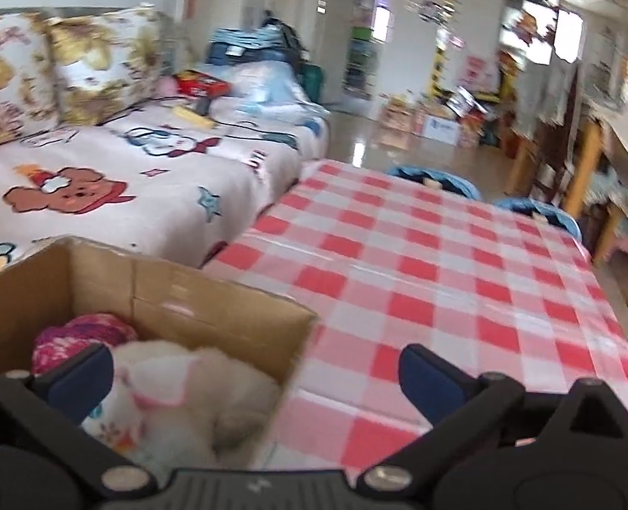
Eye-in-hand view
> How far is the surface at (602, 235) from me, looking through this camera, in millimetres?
1801 mm
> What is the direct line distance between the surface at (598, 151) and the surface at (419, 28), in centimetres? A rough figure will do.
239 cm
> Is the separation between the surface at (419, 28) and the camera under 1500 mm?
no
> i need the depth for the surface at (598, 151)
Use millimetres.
1585 mm
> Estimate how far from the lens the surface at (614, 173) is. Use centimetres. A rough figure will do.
165 cm
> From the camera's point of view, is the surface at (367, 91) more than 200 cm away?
yes
